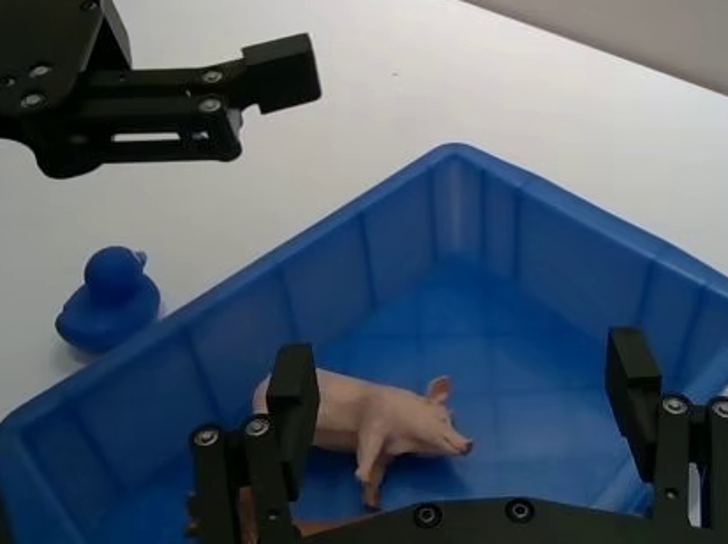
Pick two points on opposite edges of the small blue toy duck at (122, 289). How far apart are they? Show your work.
Physical span ≈ 5.4 cm
Edges: (87, 355), (142, 252)
Apparent span = √((142 - 87)² + (355 - 252)²) = 117 px
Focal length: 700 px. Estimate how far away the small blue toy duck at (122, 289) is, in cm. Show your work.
Depth = focal length × physical span / apparent span = 700 × 5.4 / 117 = 32.3 cm
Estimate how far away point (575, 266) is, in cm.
33.2
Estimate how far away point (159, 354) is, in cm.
26.8
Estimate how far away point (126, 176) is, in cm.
45.8
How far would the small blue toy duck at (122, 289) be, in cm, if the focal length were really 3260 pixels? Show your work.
Depth = focal length × physical span / apparent span = 3260 × 5.4 / 117 = 150.5 cm
